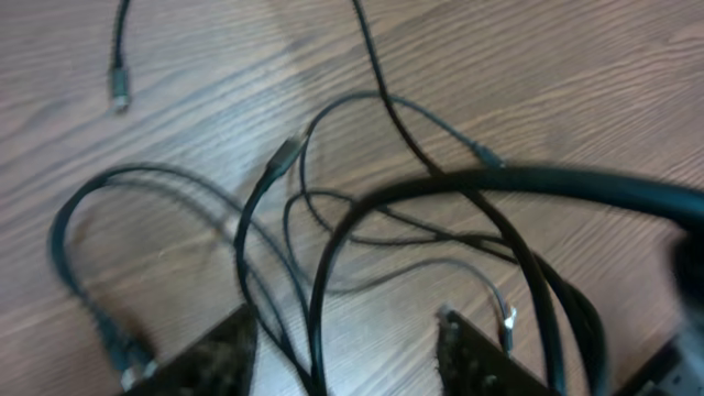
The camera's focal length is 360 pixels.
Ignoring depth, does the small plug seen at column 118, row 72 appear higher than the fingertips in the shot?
Yes.

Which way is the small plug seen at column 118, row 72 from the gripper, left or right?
left

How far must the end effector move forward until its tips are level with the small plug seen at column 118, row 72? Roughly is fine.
Looks like 19cm.

